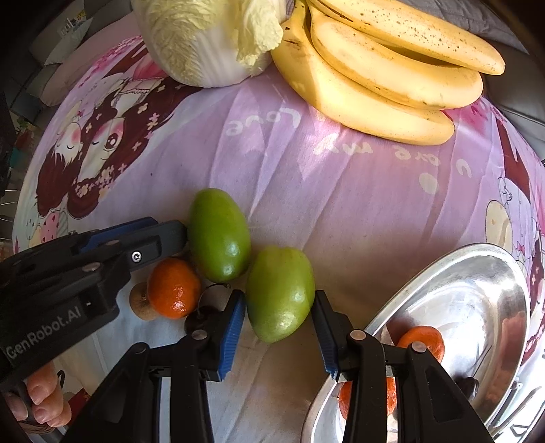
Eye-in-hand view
In the camera's frame, what displacement brings the green fruit near [281, 279] to where the tangerine near [173, 283] is? Give left/right, up/down and forward/back. Give it in centimeters.
left by 6.0 centimetres, down by 0.6 centimetres and forward by 0.8 centimetres
For grasp planning: is the width of the green fruit near [281, 279] more than 2 centimetres? (Y/N)
Y
